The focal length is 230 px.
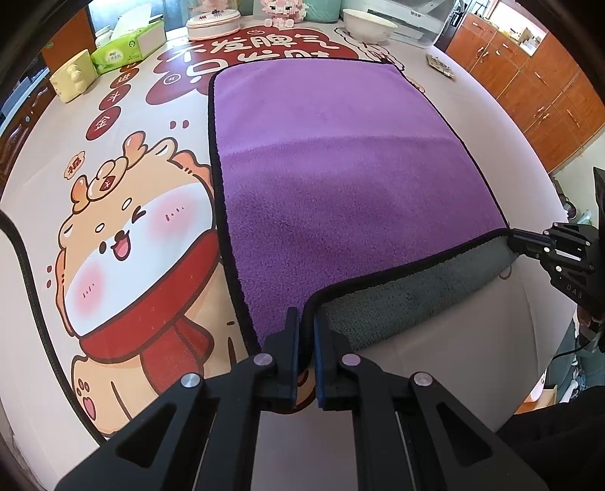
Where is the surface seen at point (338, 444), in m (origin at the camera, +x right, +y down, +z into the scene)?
(0.026, 0.127, 0.117)

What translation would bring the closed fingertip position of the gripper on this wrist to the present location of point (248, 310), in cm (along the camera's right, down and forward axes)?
(-3.1, -0.2, 0.2)

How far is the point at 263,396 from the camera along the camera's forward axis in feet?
0.212

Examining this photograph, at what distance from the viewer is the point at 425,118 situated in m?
0.224

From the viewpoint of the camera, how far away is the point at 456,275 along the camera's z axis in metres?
0.149

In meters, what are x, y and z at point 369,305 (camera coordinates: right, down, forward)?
(0.041, 0.030, 0.132)

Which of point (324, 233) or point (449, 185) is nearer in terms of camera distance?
point (324, 233)

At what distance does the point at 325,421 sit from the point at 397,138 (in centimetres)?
25.1

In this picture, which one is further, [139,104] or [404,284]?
[139,104]

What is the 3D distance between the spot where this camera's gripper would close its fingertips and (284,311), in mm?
11

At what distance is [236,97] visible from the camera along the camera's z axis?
0.191m

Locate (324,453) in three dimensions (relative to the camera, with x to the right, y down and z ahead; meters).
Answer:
(0.016, 0.133, 0.114)

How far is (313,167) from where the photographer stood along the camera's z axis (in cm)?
17.1

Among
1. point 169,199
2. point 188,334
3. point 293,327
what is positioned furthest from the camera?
point 169,199

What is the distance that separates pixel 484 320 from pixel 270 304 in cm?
18.8

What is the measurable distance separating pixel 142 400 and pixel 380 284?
17.9cm

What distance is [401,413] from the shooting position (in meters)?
0.062

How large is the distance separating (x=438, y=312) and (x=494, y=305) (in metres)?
0.086

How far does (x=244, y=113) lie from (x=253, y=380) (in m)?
0.212

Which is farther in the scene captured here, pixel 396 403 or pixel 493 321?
pixel 493 321

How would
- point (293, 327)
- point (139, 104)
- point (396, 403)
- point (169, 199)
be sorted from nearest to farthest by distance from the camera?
point (396, 403), point (293, 327), point (169, 199), point (139, 104)

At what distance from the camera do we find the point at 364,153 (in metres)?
0.184

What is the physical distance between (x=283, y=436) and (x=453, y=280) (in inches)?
6.40

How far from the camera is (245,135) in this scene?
0.175m

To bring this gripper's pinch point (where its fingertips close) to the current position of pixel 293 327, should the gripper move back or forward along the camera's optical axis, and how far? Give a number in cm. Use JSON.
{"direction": "back", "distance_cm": 2.8}

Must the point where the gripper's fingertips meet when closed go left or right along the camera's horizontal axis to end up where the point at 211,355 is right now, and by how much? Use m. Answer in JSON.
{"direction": "left", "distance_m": 0.055}

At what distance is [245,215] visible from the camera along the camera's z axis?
152 mm
